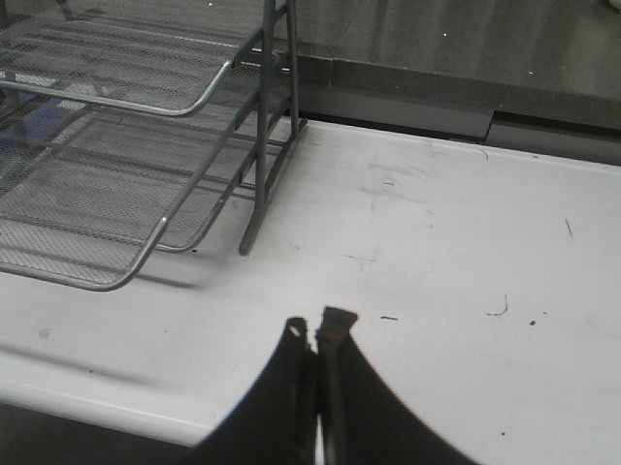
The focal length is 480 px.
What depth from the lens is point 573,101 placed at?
0.60 metres

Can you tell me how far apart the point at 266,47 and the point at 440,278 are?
10.72 inches

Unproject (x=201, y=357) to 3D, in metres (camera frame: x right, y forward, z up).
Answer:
(-0.085, 0.383, -0.109)

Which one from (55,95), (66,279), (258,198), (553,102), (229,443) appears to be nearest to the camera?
(229,443)

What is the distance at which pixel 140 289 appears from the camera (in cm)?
43.3

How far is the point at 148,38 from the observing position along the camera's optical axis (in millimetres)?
483

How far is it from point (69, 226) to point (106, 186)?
7.1cm

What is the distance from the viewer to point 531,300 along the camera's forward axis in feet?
1.49

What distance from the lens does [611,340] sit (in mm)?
424

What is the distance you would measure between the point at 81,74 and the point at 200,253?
190 mm

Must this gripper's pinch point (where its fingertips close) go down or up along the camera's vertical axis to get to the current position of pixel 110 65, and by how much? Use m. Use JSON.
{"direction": "up", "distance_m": 0.171}

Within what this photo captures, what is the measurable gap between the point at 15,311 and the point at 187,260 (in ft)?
0.48

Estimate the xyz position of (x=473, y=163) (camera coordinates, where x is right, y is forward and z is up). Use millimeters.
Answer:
(219, 636, 77)

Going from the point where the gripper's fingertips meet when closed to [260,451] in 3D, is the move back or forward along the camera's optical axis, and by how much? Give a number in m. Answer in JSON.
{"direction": "back", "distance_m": 0.053}

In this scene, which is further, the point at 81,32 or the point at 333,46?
the point at 333,46

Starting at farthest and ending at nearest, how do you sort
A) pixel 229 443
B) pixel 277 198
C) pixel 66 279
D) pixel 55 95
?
1. pixel 277 198
2. pixel 55 95
3. pixel 66 279
4. pixel 229 443

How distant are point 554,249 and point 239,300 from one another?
33.7 cm

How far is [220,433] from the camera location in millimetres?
68

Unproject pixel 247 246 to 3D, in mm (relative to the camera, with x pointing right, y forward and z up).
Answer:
(-60, 480, -25)

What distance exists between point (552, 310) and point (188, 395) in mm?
331

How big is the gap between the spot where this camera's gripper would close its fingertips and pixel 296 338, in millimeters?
20

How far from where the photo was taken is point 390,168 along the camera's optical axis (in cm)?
61.5

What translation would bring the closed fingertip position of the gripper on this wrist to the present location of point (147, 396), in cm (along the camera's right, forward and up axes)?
(-12.0, 23.8, -9.7)

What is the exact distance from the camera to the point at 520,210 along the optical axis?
562 millimetres

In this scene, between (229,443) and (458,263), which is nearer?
(229,443)

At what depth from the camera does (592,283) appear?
47.7cm

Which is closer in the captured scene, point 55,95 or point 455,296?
point 55,95
